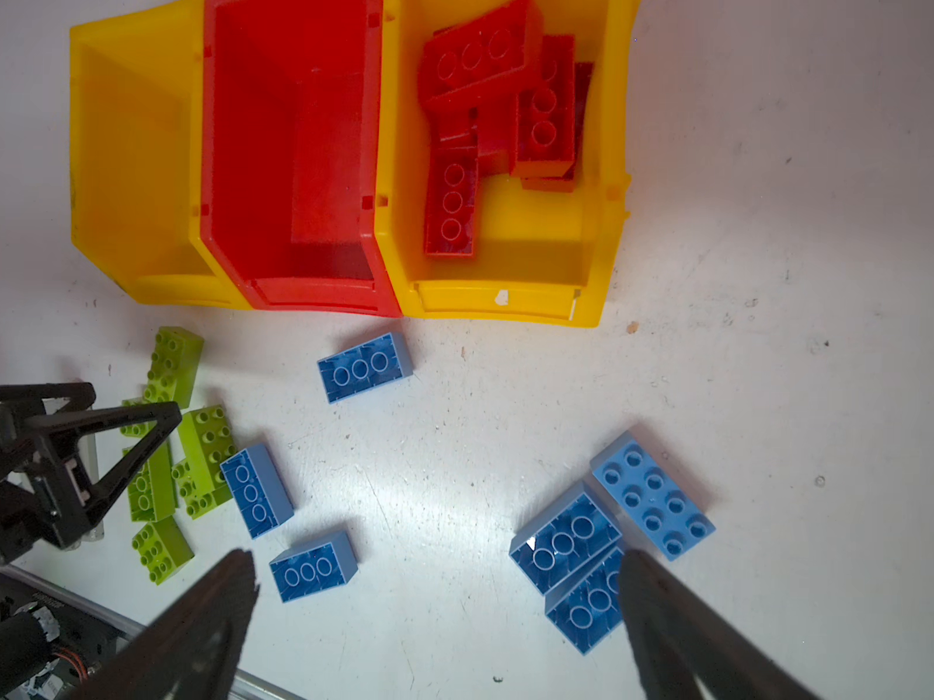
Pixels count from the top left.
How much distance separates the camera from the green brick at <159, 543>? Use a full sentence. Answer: The green brick at <159, 543> lies at roughly 35.5 centimetres from the camera.
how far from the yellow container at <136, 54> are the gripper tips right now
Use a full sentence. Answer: From the end effector fingertips to the yellow container at <136, 54> it is 37.8 centimetres.
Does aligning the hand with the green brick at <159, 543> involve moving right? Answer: No.
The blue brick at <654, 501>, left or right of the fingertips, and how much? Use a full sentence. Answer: To be in line with the blue brick at <654, 501>, the fingertips should slide 13.3 centimetres to the right.
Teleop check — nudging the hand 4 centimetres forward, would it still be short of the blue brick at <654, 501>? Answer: Yes.
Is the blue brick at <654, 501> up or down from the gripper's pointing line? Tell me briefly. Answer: It's down in the gripper's frame.
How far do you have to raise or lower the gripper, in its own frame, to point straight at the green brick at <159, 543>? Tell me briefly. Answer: You'd move 22.0 centimetres down.
